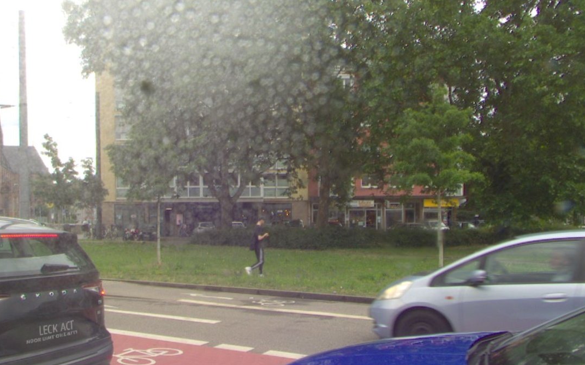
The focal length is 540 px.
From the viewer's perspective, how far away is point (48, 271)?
373 centimetres

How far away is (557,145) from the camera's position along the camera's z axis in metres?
32.1

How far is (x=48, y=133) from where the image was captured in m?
27.0

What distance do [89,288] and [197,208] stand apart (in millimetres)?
47836

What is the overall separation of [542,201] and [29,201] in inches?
895

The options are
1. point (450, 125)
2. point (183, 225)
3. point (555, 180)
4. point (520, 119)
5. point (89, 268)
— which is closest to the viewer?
point (89, 268)

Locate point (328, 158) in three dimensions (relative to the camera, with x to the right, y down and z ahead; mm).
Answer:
(1965, -1335, 31876)

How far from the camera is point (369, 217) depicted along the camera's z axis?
57.9 meters

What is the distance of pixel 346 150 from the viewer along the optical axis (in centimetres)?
3327

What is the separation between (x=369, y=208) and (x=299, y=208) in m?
9.67

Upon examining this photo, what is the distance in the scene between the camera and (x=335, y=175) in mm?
31289

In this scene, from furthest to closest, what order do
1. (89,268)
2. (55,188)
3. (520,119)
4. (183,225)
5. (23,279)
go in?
(183,225) > (520,119) > (55,188) > (89,268) > (23,279)

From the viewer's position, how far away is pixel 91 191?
3537cm

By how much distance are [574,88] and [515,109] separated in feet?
12.5

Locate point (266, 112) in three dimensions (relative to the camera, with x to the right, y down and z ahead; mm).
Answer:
(-1446, -3539, 28777)

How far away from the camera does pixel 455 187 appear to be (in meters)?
15.5

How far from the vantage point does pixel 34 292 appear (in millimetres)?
3458

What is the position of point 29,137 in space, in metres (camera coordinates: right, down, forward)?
(-11.32, -1.94, 21.87)

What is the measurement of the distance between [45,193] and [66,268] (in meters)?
25.1

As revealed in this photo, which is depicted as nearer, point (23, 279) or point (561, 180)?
point (23, 279)

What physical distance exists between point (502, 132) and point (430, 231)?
247 inches

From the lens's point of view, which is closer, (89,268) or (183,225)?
(89,268)

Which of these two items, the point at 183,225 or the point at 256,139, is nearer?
the point at 256,139
